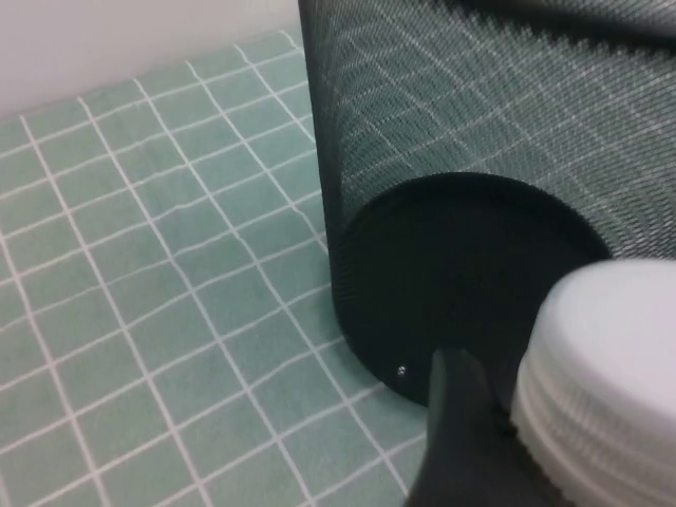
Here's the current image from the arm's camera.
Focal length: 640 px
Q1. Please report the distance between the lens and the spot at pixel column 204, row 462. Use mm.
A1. 365 mm

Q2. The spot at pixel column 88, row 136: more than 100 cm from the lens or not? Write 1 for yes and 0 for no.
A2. 0

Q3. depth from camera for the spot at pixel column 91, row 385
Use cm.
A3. 39.2 cm

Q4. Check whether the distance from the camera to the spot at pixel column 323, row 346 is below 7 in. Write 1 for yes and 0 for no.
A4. 0

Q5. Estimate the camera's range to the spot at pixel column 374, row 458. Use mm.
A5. 364 mm

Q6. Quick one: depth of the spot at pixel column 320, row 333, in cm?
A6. 41.2 cm

